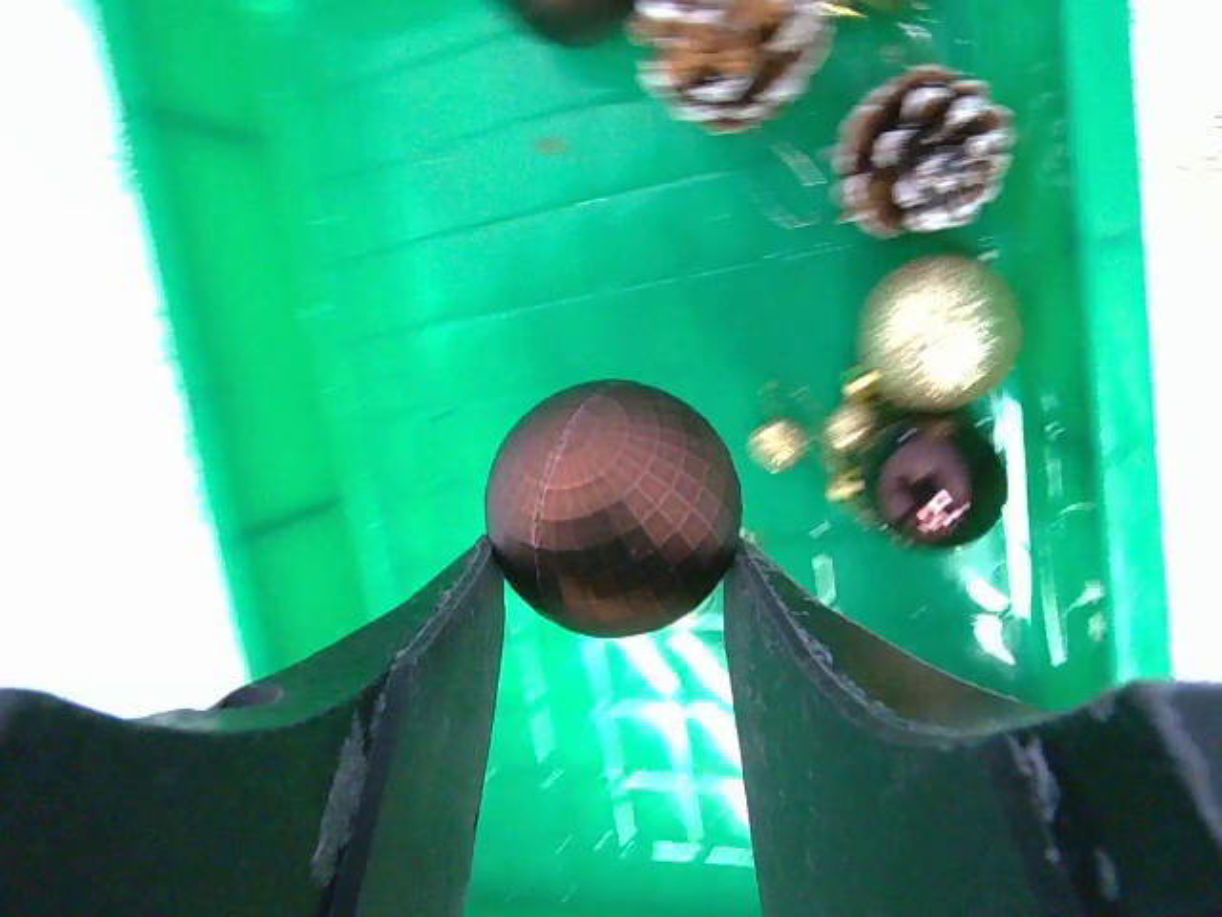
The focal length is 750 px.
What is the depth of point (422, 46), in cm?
23.6
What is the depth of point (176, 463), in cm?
30.1
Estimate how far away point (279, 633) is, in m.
0.231
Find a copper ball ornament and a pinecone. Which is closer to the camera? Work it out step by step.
Copper ball ornament: at (613, 501), depth ≈ 12.2 cm
Pinecone: at (923, 153), depth ≈ 16.8 cm
Depths: 12.2 < 16.8
Closer: copper ball ornament
